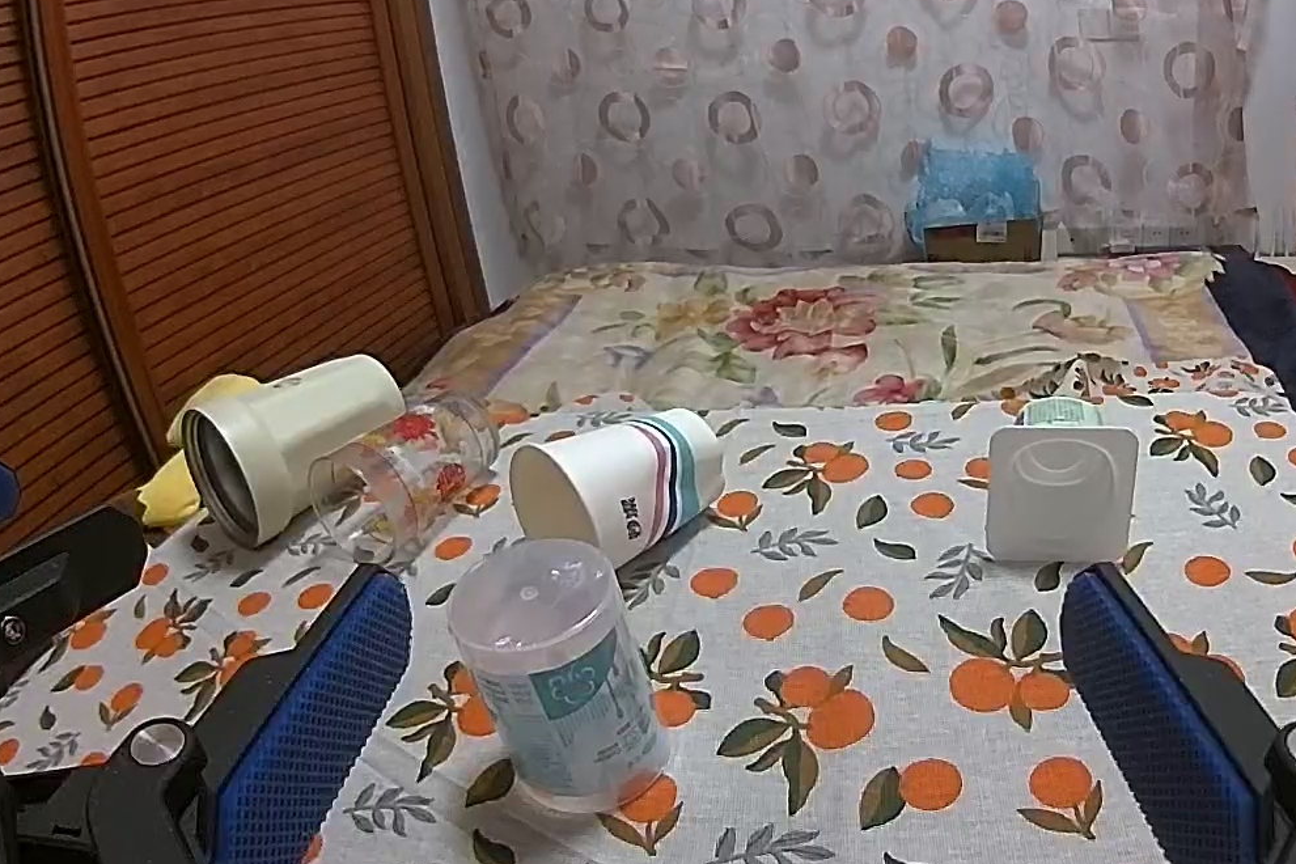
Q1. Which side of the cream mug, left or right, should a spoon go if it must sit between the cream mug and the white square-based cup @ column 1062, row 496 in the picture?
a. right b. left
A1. a. right

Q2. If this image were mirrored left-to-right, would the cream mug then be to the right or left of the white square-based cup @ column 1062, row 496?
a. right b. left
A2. a. right

